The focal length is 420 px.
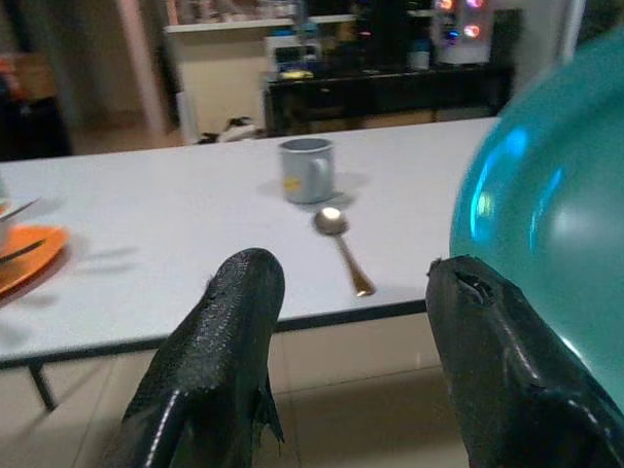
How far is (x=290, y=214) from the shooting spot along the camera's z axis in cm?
57.1

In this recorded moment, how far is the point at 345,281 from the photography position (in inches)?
16.21

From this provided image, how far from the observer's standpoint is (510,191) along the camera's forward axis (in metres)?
0.208

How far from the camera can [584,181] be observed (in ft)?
0.642

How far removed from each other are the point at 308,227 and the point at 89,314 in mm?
257

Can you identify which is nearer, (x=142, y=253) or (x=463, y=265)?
(x=463, y=265)

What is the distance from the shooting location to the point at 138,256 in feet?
1.598

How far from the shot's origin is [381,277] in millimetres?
413

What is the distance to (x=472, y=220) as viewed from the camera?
212 millimetres

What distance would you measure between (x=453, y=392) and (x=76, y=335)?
368mm

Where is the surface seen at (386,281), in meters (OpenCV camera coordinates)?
(0.073, 0.046, 0.407)

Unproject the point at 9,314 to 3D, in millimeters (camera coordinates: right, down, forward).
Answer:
(-284, 76, 398)

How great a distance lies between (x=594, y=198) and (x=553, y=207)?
0.057 feet

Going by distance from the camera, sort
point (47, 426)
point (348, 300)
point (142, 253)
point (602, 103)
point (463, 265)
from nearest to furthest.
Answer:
1. point (463, 265)
2. point (602, 103)
3. point (348, 300)
4. point (142, 253)
5. point (47, 426)

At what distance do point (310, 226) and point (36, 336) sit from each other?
0.304m

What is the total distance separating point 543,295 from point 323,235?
327 mm

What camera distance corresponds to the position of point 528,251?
7.98 inches

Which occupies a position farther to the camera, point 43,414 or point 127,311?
point 43,414

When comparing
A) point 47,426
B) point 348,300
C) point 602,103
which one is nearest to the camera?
point 602,103

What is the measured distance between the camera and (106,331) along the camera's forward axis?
1.204 feet

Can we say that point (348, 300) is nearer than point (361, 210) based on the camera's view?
Yes

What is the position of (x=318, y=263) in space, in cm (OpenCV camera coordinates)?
(0.7, 3.2, 44.4)
